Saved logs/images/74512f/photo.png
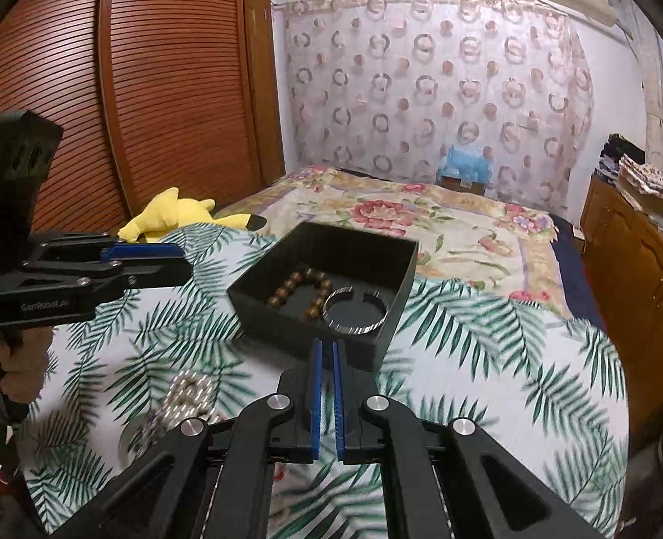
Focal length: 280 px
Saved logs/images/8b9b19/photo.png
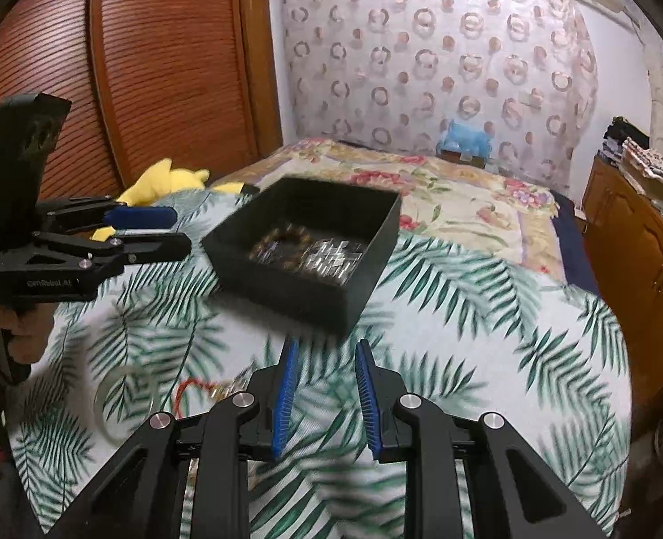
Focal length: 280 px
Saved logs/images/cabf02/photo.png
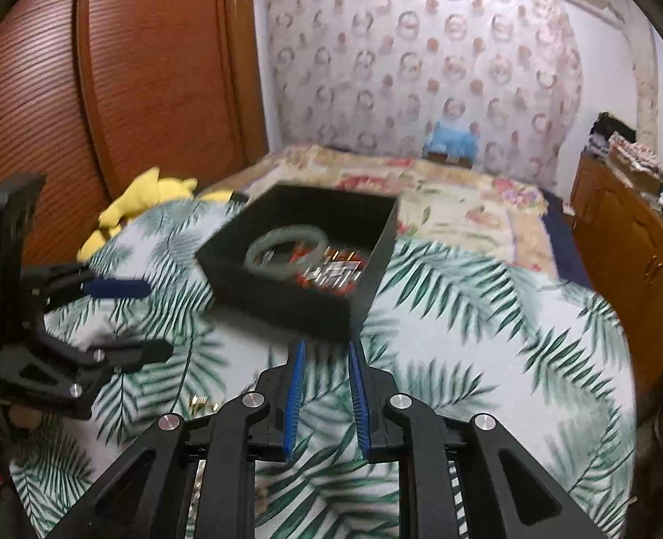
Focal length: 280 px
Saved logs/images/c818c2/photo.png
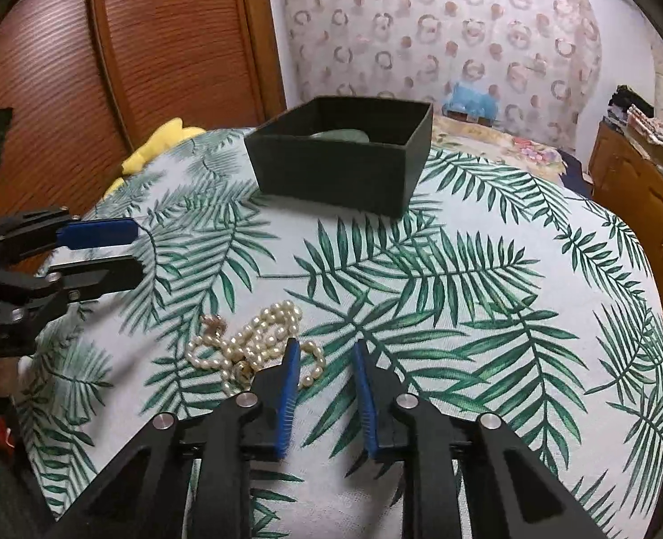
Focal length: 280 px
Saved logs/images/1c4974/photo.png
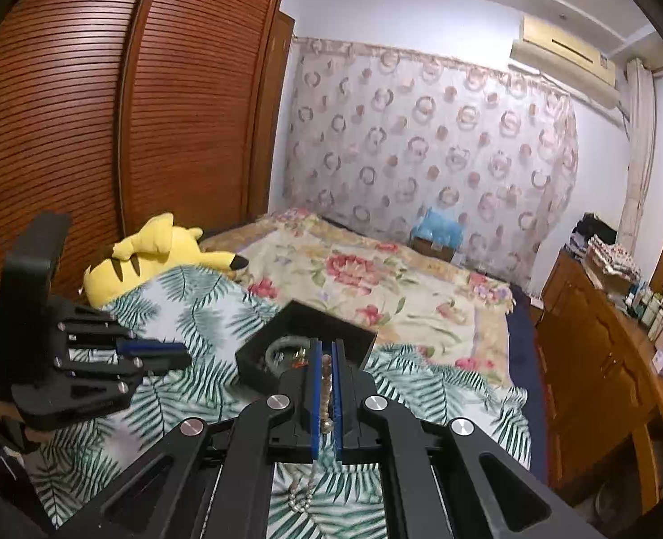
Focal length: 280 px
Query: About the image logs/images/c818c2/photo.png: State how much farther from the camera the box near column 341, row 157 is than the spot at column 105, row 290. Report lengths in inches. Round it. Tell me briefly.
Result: 3 inches farther.
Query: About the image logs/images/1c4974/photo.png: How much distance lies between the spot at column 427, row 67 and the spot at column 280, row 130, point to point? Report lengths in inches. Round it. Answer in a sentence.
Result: I'd say 53 inches.
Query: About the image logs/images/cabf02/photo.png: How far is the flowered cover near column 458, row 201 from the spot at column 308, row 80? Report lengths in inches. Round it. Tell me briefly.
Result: About 63 inches apart.
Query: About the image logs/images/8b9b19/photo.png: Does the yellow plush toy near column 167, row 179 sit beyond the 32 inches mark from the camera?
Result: nope
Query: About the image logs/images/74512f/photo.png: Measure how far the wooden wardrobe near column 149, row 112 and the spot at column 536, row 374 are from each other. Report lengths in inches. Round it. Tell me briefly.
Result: Straight line: 47 inches.
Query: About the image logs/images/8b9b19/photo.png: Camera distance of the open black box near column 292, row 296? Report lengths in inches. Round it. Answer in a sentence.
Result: The camera is 7 inches from the open black box near column 292, row 296.
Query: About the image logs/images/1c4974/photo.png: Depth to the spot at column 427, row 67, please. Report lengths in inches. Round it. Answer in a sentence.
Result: The depth is 61 inches.
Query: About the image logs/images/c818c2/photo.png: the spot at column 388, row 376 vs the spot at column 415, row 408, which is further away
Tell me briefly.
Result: The spot at column 388, row 376, by depth.
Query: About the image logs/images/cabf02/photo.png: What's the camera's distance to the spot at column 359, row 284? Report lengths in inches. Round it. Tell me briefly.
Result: 6 inches or so.
